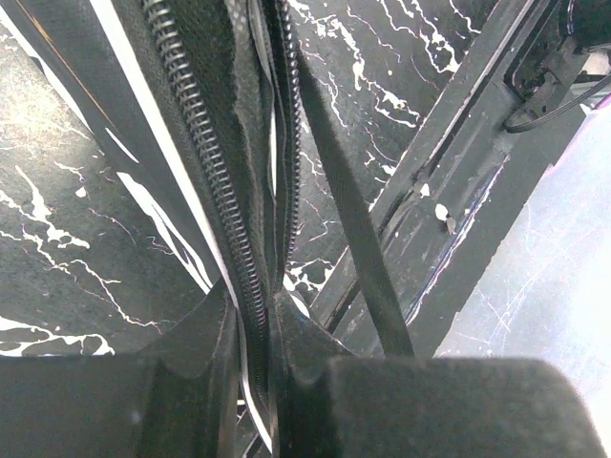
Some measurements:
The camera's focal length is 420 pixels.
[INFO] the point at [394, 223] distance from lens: 14.9 inches
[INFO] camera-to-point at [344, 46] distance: 12.4 inches
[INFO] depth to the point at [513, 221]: 17.4 inches
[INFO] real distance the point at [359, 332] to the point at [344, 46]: 9.5 inches
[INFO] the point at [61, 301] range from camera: 10.0 inches
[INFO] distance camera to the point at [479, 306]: 17.4 inches
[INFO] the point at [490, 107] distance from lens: 15.7 inches
